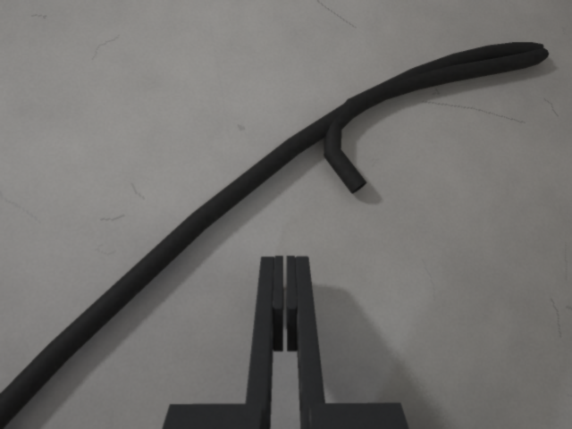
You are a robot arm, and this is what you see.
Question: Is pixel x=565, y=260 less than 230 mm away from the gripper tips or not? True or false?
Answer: true

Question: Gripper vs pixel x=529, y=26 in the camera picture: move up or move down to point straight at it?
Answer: up

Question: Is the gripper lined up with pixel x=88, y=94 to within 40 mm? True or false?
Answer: false

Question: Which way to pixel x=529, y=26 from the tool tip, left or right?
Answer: right

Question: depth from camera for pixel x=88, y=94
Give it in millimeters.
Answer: 134

